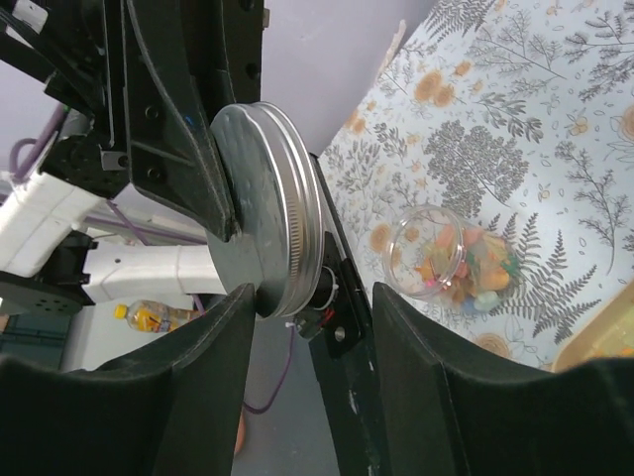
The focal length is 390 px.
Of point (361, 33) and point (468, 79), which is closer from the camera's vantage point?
point (468, 79)

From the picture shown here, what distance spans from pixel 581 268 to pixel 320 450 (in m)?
0.387

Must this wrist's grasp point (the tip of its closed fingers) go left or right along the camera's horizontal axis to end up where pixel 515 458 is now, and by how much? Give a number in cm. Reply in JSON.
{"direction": "right", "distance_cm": 2.6}

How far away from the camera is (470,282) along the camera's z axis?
0.361 metres

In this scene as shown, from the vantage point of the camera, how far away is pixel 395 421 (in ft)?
0.338

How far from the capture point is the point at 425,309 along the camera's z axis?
43.9 cm

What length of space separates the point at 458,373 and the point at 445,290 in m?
0.323

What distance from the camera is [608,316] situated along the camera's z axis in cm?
28.0

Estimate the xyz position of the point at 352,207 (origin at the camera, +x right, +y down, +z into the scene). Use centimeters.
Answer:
(5.4, -5.3, 60.3)

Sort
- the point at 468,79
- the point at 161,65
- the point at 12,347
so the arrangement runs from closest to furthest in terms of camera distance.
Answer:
1. the point at 161,65
2. the point at 468,79
3. the point at 12,347

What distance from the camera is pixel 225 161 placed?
157 mm

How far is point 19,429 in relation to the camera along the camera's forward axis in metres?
0.037

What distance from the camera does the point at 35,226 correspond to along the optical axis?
359mm

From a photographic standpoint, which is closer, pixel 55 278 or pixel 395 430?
pixel 395 430

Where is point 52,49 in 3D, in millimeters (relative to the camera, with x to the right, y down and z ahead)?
(-152, -110, 220)

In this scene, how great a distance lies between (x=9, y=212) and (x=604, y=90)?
0.545m

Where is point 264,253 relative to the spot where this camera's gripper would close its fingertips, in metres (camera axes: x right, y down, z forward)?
(-0.018, -0.015, -0.006)

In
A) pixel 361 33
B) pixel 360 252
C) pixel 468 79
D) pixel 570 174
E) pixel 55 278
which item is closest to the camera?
pixel 570 174

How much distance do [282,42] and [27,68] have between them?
44.6cm

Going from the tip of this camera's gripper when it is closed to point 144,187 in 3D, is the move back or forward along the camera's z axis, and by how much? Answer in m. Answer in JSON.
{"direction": "forward", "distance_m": 0.039}

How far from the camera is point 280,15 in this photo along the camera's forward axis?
1.914 feet

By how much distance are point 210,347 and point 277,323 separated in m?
0.618

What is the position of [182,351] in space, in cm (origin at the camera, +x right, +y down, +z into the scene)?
(-2.8, 2.3, 8.2)

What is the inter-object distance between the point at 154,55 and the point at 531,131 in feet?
1.211

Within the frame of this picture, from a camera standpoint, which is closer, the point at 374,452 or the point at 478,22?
the point at 374,452

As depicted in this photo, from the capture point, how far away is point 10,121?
59.8 cm

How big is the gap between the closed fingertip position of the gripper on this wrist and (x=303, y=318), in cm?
46.4
